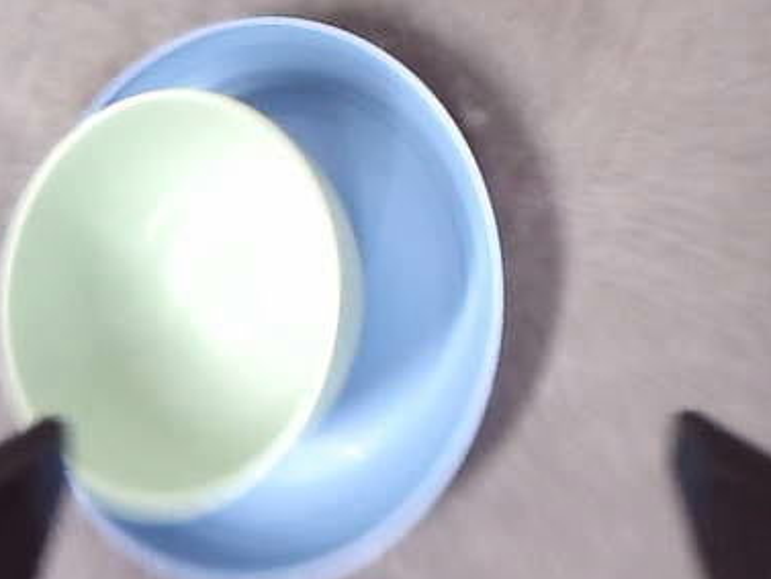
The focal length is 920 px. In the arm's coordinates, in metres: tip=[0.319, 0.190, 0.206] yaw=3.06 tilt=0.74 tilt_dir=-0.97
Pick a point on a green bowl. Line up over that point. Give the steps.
Green bowl: pixel (178, 297)
Spot straight below the gripper: (670, 418)
Offset right in the image ≈ -0.178 m
Offset up in the image ≈ 0.042 m
Image right, in the arm's axes = (cos(yaw), sin(yaw)) = (cos(3.06), sin(3.06)) = (-0.997, 0.082)
Image up, in the arm's axes = (-sin(yaw), cos(yaw)) = (-0.082, -0.997)
Move = offset right × image right + offset up × image up = -0.178 × (-0.997, 0.082) + 0.042 × (-0.082, -0.997) = (0.174, -0.056) m
New position = tip + move = (0.319, 0.190) + (0.174, -0.056) = (0.493, 0.134) m
Length of the move = √(0.174² + (-0.056)²) = 0.183 m
Already lined up (within 0.02 m)? 0.183 ≥ 0.02, so no
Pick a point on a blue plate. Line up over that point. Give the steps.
Blue plate: pixel (375, 465)
Spot straight below the gripper: (670, 418)
Offset right in the image ≈ -0.097 m
Offset up in the image ≈ -0.018 m
Image right, in the arm's axes = (cos(yaw), sin(yaw)) = (cos(3.06), sin(3.06)) = (-0.997, 0.082)
Image up, in the arm's axes = (-sin(yaw), cos(yaw)) = (-0.082, -0.997)
Move = offset right × image right + offset up × image up = -0.097 × (-0.997, 0.082) + (-0.018) × (-0.082, -0.997) = (0.098, 0.010) m
New position = tip + move = (0.319, 0.190) + (0.098, 0.010) = (0.417, 0.200) m
Length of the move = √(0.098² + 0.010²) = 0.099 m
Already lined up (within 0.02 m)? 0.099 ≥ 0.02, so no
